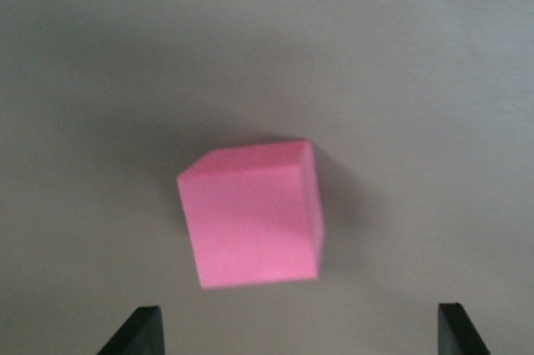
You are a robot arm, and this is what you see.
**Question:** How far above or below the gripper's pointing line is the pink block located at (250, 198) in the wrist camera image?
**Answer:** Shift 25mm up to line up.

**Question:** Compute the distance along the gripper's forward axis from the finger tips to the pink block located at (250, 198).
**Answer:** Approx. 63mm.

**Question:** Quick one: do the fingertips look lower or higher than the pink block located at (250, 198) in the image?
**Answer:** In the image, the fingertips appear lower than the pink block located at (250, 198).

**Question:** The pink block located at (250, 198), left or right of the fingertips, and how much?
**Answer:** Something like 28mm left.

